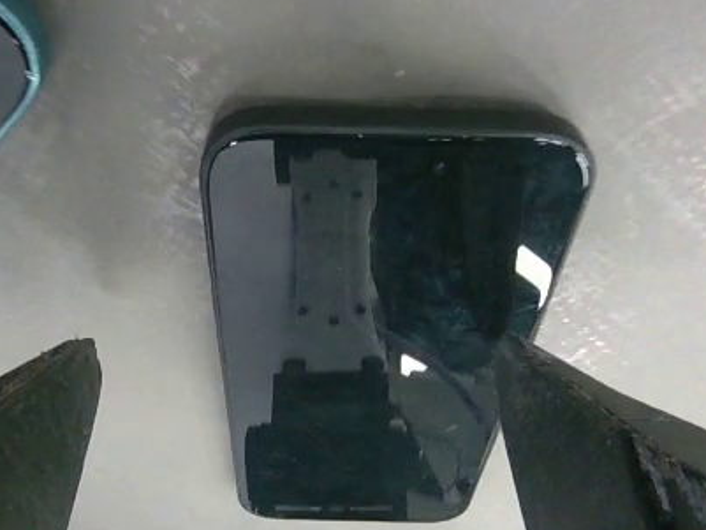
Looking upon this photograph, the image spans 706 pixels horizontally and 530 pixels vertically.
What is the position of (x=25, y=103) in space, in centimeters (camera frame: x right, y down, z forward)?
(-5.4, -2.7, 10.9)

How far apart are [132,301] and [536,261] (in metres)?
0.09

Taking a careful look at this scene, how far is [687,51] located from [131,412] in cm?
15.6

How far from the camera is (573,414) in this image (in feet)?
0.36

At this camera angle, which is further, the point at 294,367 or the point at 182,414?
the point at 182,414

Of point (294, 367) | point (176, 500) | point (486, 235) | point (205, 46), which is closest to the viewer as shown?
point (205, 46)

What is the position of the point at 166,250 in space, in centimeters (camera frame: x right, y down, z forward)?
(-4.1, -0.3, 14.6)

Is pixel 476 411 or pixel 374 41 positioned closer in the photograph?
pixel 374 41

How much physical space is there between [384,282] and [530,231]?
31 millimetres

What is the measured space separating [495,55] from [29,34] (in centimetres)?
7.6

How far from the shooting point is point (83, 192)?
135 millimetres

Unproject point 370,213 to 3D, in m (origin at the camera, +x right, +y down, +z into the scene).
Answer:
(0.003, -0.010, 0.134)

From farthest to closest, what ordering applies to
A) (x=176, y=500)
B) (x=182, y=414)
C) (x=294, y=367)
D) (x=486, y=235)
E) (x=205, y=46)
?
1. (x=176, y=500)
2. (x=182, y=414)
3. (x=294, y=367)
4. (x=486, y=235)
5. (x=205, y=46)

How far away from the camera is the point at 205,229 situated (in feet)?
0.45

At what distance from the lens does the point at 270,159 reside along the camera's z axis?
12.4 cm

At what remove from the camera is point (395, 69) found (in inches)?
4.74

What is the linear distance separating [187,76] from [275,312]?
56 millimetres

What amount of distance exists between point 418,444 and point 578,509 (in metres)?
0.09

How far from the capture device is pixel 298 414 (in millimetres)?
180

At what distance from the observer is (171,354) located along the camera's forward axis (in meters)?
0.17

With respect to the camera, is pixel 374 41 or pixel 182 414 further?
pixel 182 414

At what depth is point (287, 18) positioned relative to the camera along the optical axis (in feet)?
0.37

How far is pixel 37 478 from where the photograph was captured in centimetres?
11.2
